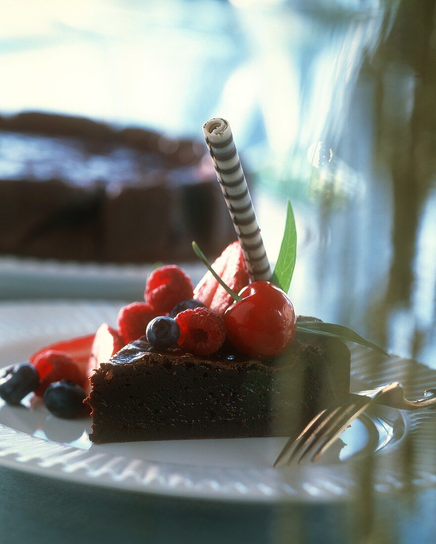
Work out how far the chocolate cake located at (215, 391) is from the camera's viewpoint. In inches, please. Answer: 13.3 in
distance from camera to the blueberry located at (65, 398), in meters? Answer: 0.341 m
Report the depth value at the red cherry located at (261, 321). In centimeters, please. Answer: 32.5 cm
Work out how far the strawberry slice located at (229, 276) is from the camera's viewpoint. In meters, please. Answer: 0.361 m
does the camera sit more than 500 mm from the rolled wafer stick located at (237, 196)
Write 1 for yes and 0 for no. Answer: 0
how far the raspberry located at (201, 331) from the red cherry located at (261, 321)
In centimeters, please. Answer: 2.1 cm
